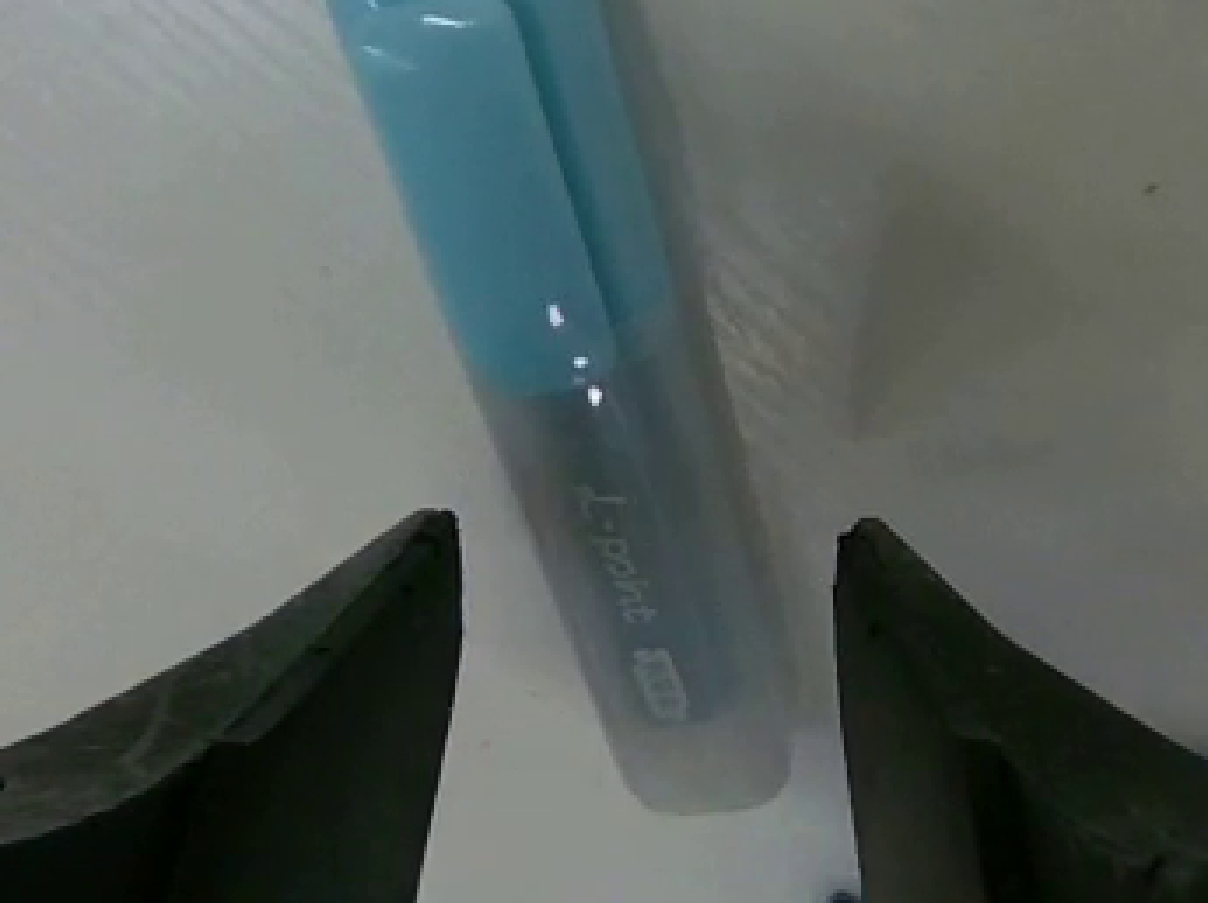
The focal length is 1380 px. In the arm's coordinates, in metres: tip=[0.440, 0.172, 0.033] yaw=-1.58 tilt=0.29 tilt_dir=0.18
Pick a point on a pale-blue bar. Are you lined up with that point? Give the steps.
Pale-blue bar: pixel (561, 449)
Spot straight below the gripper: (645, 524)
Gap right in the picture: about -0.008 m
Gap up in the picture: about 0.012 m
Picture right, in the arm's axes = (cos(yaw), sin(yaw)) = (cos(-1.58), sin(-1.58)) = (-0.009, -1.000)
Picture up, in the arm's axes = (-sin(yaw), cos(yaw)) = (1.000, -0.009)
Move = gap right * picture right + gap up * picture up = -0.008 * (-0.009, -1.000) + 0.012 * (1.000, -0.009) = (0.012, 0.008) m
Target = tip + move = (0.440, 0.172) + (0.012, 0.008) = (0.452, 0.180) m
Length of the move = sqrt(0.012^2 + 0.008^2) = 0.014 m
Lined up (within 0.02 m)? 0.014 < 0.02, so yes
